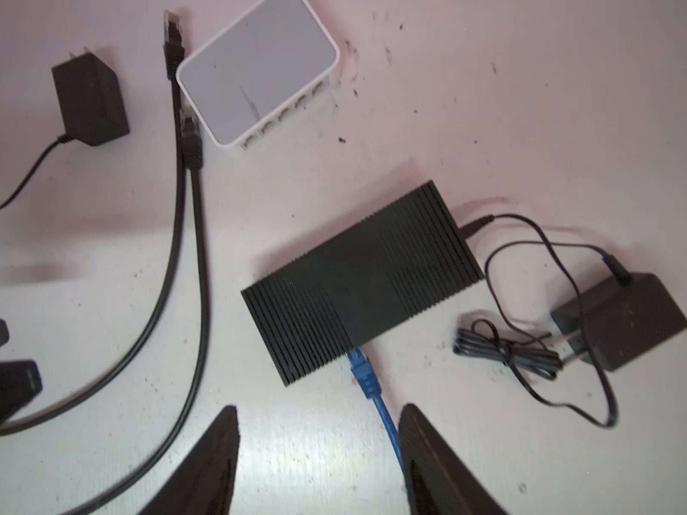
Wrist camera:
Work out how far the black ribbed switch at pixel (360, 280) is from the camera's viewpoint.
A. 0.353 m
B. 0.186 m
B.
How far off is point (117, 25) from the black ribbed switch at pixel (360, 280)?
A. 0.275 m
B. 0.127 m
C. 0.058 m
A.
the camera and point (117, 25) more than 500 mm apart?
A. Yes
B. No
B.
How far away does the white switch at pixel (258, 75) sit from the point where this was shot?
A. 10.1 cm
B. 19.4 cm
B.
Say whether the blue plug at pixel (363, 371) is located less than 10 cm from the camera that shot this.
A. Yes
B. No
B.
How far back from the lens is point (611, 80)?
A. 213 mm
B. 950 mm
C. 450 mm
A.
